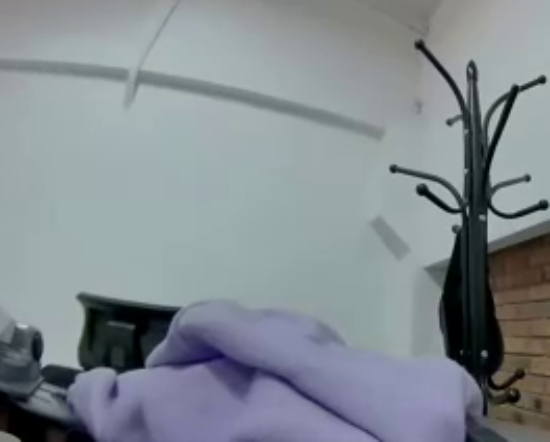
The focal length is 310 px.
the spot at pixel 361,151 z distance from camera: 154.5 cm.
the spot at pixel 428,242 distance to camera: 121.5 cm.
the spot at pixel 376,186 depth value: 146.5 cm.
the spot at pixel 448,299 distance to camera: 48.7 cm.
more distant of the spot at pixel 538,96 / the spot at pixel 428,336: The spot at pixel 428,336.
